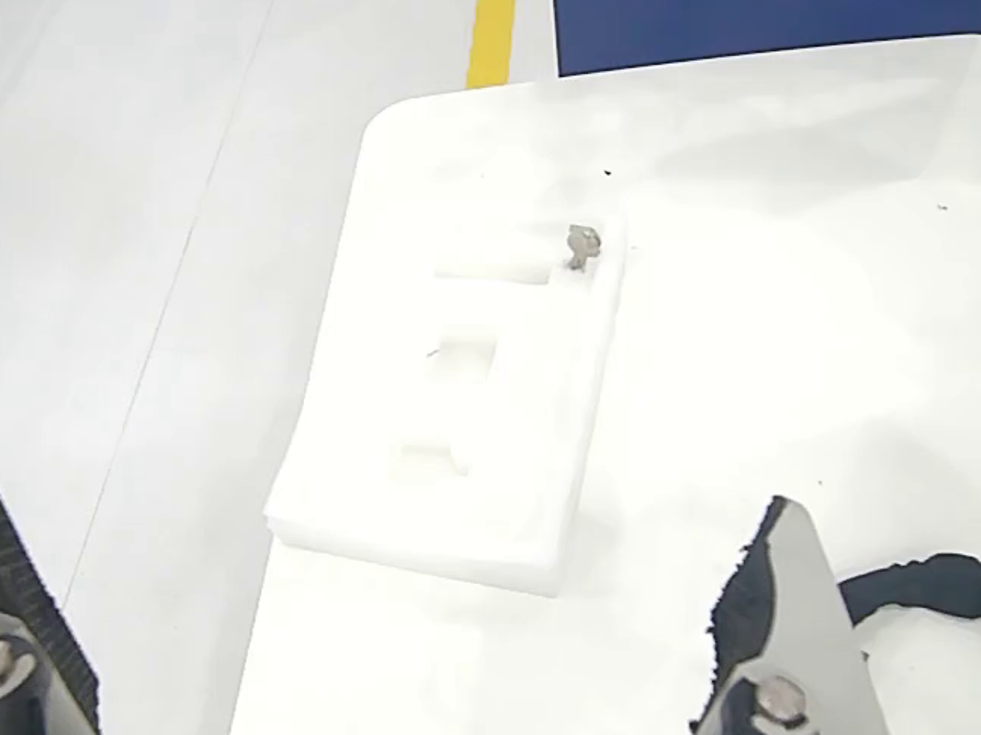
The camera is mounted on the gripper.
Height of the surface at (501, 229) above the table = 3.3 cm.
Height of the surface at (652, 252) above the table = 0.0 cm.
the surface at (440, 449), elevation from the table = 2.5 cm.
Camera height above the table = 44.9 cm.
